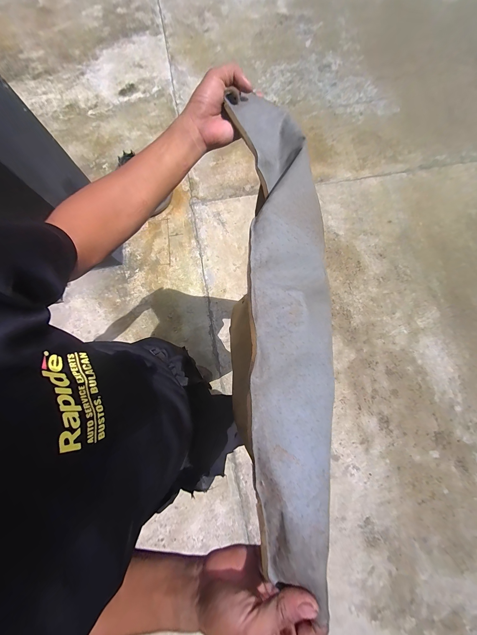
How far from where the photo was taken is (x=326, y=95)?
6.148 ft

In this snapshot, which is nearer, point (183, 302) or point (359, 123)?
point (183, 302)

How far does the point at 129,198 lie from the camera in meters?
0.362

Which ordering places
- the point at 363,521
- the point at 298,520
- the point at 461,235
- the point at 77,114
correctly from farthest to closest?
the point at 77,114, the point at 461,235, the point at 363,521, the point at 298,520

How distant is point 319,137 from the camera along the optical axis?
1.791m

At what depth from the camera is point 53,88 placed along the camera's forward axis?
1785 millimetres

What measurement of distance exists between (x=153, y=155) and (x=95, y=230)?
0.141 m

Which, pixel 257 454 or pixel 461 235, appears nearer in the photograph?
pixel 257 454

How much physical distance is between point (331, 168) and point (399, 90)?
899 millimetres

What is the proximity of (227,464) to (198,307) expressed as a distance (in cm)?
96.0

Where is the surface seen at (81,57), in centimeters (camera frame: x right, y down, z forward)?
(-119.2, -197.6, 184.6)

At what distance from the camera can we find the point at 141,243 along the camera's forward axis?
1589mm

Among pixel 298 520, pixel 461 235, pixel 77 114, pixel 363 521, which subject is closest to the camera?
pixel 298 520

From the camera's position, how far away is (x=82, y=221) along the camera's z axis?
0.357 m

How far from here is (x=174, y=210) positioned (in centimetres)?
163.2

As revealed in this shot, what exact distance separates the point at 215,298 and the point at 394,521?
157.0 centimetres

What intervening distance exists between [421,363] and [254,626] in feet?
5.231

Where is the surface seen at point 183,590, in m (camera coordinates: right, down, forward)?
(-0.062, 0.310, 0.275)

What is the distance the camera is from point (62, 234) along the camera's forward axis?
1.081 feet

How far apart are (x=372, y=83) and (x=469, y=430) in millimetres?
2542

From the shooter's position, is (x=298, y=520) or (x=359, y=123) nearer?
(x=298, y=520)

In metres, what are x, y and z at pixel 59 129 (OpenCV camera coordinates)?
(-1.288, -1.348, 1.745)

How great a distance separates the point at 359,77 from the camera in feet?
6.303
